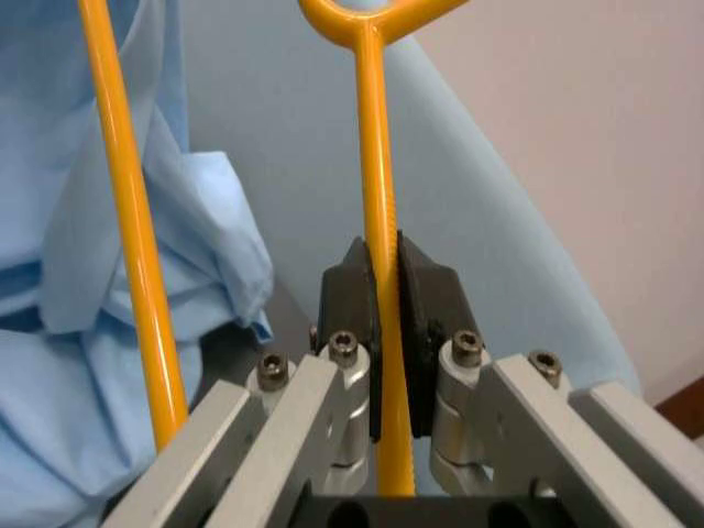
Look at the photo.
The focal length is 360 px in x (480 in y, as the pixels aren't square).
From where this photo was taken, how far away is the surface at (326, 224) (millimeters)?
585 mm.
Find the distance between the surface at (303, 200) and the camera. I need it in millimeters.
588 mm.
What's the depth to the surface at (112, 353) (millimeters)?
277 mm.
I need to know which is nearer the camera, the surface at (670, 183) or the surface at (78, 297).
The surface at (78, 297).
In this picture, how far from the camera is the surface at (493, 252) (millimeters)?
533 mm.
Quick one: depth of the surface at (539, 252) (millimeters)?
530 mm.
